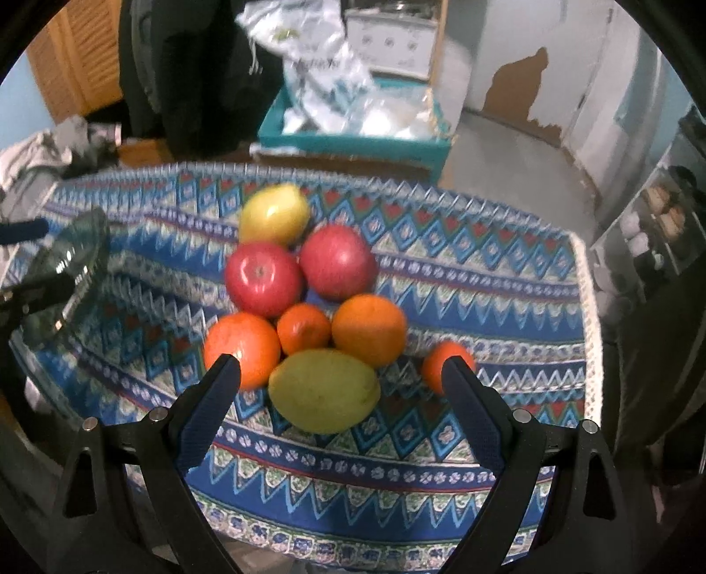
Question: Which has the lower depth value, the point at (273, 343) or the point at (508, 309)?
Answer: the point at (273, 343)

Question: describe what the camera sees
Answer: A gripper is reaching over a table with a blue patterned cloth and an assortment of fruit on it, with a teal crate and shoe shelves in the background.

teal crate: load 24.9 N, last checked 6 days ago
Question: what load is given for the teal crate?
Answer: 24.9 N

Question: How far does the camera sit from the point at (129, 288), in inches?
Answer: 9.7in

Question: From the camera's point of view, is the smooth green-yellow oval mango at (324, 391) more than 5in away? (yes/no)
Answer: yes

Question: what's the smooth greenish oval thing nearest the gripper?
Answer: A mango, by the look of it

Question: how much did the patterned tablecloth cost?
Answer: Can't tell its price from the photo.

